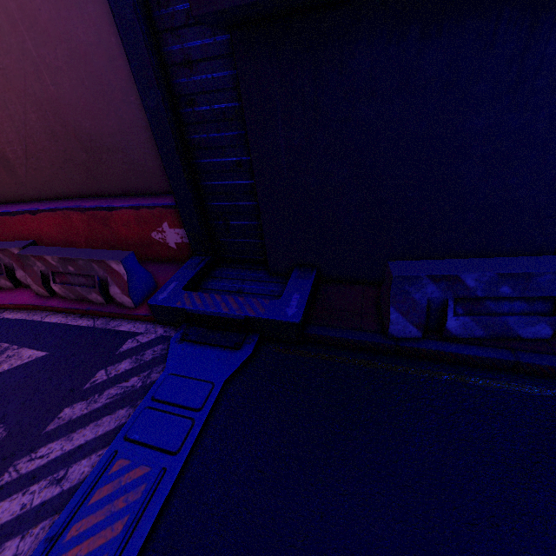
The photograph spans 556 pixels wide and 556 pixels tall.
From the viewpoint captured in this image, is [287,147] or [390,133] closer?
[390,133]

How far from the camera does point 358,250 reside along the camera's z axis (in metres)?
4.25

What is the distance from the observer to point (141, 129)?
5082 mm

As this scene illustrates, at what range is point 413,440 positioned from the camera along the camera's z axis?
2.75 meters

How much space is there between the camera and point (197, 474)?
272 cm

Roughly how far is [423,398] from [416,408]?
0.54 ft

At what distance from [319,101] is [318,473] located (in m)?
3.98

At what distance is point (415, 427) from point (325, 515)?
1.21 meters

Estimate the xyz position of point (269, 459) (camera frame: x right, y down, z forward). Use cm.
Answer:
(-8, 180, 276)

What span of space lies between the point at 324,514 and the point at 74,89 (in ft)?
23.6

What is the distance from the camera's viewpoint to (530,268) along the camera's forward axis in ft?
9.82

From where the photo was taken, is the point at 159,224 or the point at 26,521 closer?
the point at 26,521

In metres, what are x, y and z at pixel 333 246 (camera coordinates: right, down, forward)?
(0.86, -0.49, 4.33)

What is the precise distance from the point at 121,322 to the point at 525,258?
581 cm

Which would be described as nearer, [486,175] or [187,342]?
[486,175]

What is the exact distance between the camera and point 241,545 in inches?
89.0

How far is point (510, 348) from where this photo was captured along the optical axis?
3.24 meters

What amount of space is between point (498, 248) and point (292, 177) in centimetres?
288

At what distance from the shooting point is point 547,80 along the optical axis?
8.69 ft

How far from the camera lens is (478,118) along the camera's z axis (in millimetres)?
2955

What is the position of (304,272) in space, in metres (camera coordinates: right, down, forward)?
(0.44, -0.09, 4.57)

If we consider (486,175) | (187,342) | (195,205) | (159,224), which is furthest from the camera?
(159,224)

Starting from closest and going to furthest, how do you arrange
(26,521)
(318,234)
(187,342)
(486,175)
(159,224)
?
(26,521), (486,175), (187,342), (318,234), (159,224)
